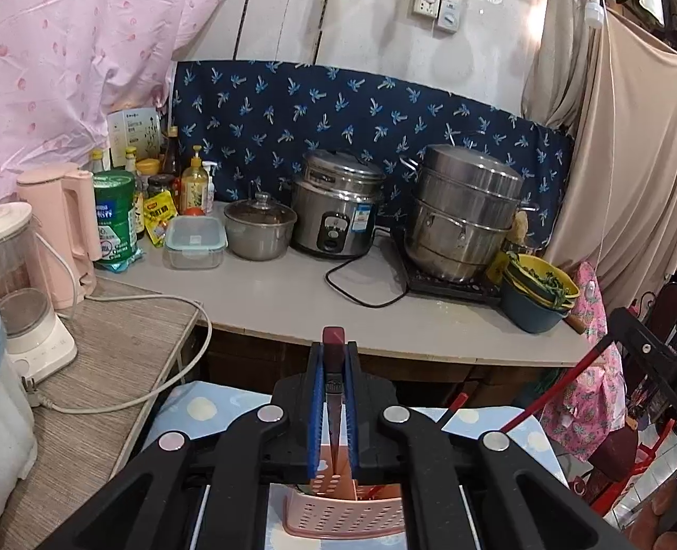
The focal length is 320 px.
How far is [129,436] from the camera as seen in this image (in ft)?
0.98

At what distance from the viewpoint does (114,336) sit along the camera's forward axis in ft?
1.40

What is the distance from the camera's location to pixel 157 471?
0.05 m

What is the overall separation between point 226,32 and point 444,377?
1320mm

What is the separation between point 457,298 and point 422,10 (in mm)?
967

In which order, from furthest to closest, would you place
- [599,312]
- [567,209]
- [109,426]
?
[567,209], [599,312], [109,426]

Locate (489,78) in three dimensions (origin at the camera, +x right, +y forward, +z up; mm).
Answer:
(571, 946, 732)

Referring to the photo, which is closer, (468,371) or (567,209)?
(468,371)

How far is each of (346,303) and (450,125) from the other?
69.0cm

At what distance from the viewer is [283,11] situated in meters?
0.83

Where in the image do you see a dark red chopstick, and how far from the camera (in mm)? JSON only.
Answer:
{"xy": [333, 373], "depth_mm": 117}

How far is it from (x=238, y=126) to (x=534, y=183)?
3.422ft

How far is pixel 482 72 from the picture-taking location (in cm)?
93.5

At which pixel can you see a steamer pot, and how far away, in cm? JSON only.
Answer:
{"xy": [464, 216], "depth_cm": 70.3}

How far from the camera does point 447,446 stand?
0.06 metres

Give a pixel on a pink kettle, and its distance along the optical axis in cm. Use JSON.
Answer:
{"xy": [66, 231], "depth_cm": 39.1}

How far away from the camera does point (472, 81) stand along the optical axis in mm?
955

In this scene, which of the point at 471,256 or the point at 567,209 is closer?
the point at 471,256

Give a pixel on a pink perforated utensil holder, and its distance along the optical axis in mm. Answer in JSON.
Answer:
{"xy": [344, 517], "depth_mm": 261}

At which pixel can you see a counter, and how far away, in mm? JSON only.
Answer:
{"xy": [281, 294], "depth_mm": 688}

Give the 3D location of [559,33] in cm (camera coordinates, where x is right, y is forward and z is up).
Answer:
(83.1, 72.1, 89.1)

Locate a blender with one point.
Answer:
(13, 273)

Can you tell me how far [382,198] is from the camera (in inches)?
33.91
